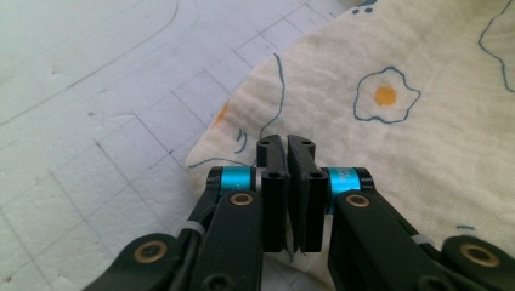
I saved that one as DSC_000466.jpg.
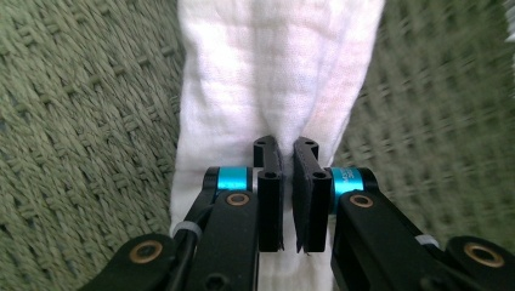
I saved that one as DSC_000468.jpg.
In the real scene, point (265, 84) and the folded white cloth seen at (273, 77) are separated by 0.4 cm, point to point.
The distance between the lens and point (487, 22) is 11.2 cm.
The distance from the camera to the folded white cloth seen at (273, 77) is 9.2 cm.
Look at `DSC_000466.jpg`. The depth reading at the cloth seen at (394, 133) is 11.0 cm.
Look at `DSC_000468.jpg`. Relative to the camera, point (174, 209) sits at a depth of 10.4 cm.
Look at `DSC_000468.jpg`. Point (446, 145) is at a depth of 12.3 cm.
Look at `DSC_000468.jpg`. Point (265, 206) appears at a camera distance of 7.8 cm.
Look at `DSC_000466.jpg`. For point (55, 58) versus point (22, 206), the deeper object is point (55, 58).
